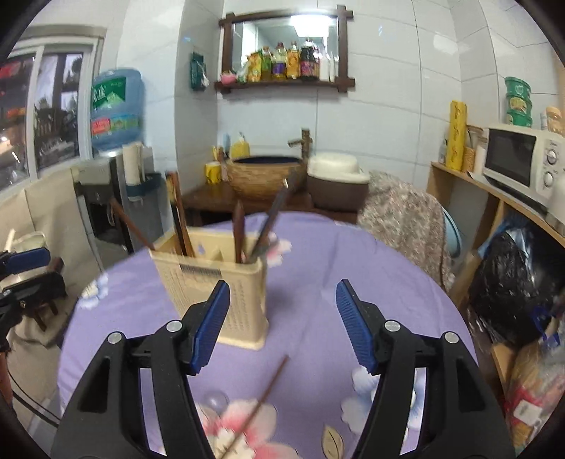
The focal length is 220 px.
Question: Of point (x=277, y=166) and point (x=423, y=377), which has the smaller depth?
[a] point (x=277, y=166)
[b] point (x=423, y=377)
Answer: b

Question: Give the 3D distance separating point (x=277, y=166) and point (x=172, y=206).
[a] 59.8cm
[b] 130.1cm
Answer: a

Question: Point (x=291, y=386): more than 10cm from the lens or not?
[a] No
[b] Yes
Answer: b

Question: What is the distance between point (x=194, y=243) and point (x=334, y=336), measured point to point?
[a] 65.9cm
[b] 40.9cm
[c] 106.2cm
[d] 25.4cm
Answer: d

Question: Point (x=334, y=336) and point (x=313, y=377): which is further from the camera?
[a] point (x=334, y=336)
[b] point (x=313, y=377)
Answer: a

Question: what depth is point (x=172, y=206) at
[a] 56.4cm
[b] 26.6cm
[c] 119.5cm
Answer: b

